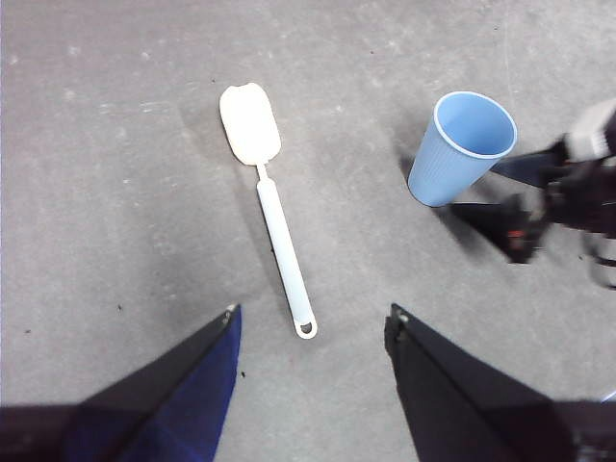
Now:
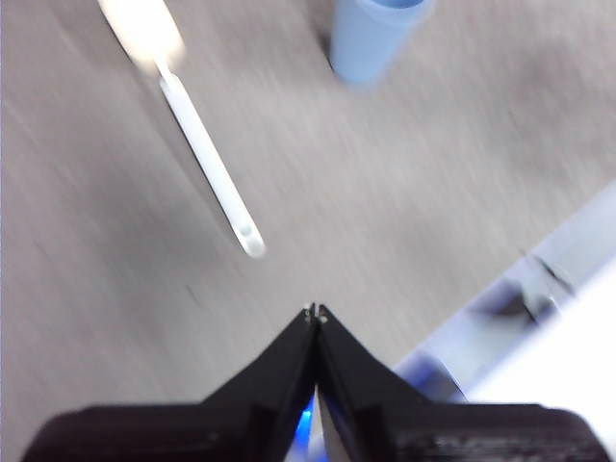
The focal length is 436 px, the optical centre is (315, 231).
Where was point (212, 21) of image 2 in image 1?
[309, 136]
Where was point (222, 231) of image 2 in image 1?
[285, 324]
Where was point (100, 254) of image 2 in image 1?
[173, 326]
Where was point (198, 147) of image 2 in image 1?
[278, 243]
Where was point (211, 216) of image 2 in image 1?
[277, 307]
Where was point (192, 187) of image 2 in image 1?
[265, 277]
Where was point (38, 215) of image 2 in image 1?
[130, 281]
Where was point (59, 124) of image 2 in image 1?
[165, 205]
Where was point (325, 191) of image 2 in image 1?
[388, 302]
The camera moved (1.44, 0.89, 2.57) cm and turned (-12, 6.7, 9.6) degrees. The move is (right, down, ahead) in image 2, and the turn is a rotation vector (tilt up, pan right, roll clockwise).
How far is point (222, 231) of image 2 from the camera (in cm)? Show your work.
Match in image 1: (285, 324)
Lens distortion: small
With the camera's turn undone = (285, 324) rotated by (12, -6.7, -9.6) degrees = (243, 240)
Shift in x = 243 - 222 = 21 px
Pixels from centre = 243 - 315 = -72 px
Depth = (focal length * move right - pixels from centre * move ahead) / shift = (436 * 1.44 - (-72) * 2.57) / 21 = (627.84 - (-185.04)) / 21 = 812.88 / 21 = 38.7 cm
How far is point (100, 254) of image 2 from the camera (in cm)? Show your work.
Match in image 1: (173, 326)
Lens distortion: small
With the camera's turn undone = (173, 326) rotated by (12, -6.7, -9.6) degrees = (130, 262)
Shift in x = 130 - 100 = 30 px
Pixels from centre = 130 - 315 = -185 px
Depth = (focal length * move right - pixels from centre * move ahead) / shift = (436 * 1.44 - (-185) * 2.57) / 30 = (627.84 - (-475.45)) / 30 = 1103.29 / 30 = 36.8 cm
